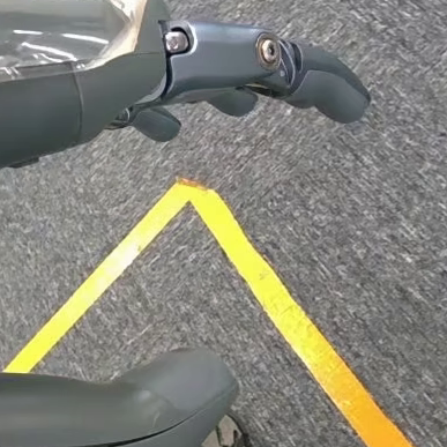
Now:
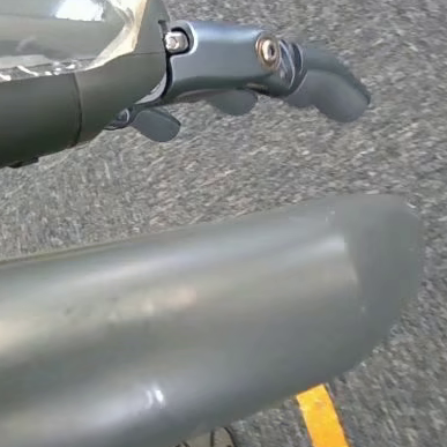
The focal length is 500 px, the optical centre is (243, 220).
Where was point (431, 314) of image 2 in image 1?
[335, 168]
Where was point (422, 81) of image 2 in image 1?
out of view
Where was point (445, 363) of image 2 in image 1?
[355, 203]
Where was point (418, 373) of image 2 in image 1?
[336, 219]
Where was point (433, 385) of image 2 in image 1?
[350, 224]
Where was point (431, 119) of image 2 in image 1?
[298, 13]
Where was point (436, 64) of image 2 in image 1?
out of view
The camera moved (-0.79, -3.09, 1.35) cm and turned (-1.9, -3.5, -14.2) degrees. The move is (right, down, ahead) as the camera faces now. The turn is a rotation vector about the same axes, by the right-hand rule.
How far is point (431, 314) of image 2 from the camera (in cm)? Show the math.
Same point in image 1: (335, 168)
Lens distortion: small
With the camera's turn undone = (335, 168) rotated by (1.9, 3.5, 14.2) degrees = (379, 179)
Shift in y = 179 - 314 = -135 px
Pixels from centre = 179 - 220 = -41 px
Depth = (focal length · move down - pixels from centre · move ahead) / shift = (500 · (-3.09) - (-41) · 1.35) / (-135) = (-1545 - (-55.35)) / (-135) = -1489.65 / (-135) = 11.0 cm
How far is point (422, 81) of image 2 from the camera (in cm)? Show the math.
Same point in image 1: out of view, so can't triangulate
Estimated depth ≈ 12.4 cm
